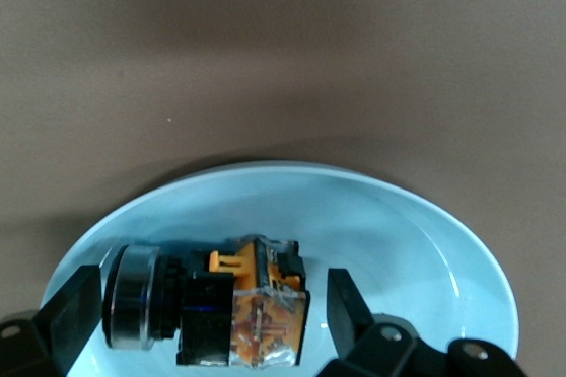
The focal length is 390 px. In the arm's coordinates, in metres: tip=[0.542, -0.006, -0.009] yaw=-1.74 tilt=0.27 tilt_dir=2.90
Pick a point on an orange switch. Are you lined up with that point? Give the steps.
Orange switch: at (221, 306)
Where the gripper would land: (218, 278)
Error right in the image ≈ 0.003 m
Error up in the image ≈ 0.016 m, after correcting for the viewing angle (in raw pixels, the point is below the landing spot)
Image right, in the arm's axes = (cos(yaw), sin(yaw)) = (cos(-1.74), sin(-1.74)) = (-0.168, -0.986)
Image up, in the arm's axes = (-sin(yaw), cos(yaw)) = (0.986, -0.168)
Move = error right × image right + error up × image up = 0.003 × (-0.168, -0.986) + 0.016 × (0.986, -0.168) = (0.015, -0.006) m
New position = tip + move = (0.542, -0.006) + (0.015, -0.006) = (0.557, -0.012) m
Distance to move = √(0.015² + (-0.006)²) = 0.016 m
Lined up (within 0.02 m)? 0.016 < 0.02, so yes
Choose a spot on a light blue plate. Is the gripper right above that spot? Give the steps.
Light blue plate: at (404, 236)
Where the gripper would land: (218, 278)
Error right in the image ≈ 0.072 m
Error up in the image ≈ 0.024 m
Image right, in the arm's axes = (cos(yaw), sin(yaw)) = (cos(-1.74), sin(-1.74)) = (-0.168, -0.986)
Image up, in the arm's axes = (-sin(yaw), cos(yaw)) = (0.986, -0.168)
Move = error right × image right + error up × image up = 0.072 × (-0.168, -0.986) + 0.024 × (0.986, -0.168) = (0.012, -0.075) m
New position = tip + move = (0.542, -0.006) + (0.012, -0.075) = (0.554, -0.081) m
Distance to move = √(0.012² + (-0.075)²) = 0.076 m
Lined up (within 0.02 m)? 0.076 ≥ 0.02, so no
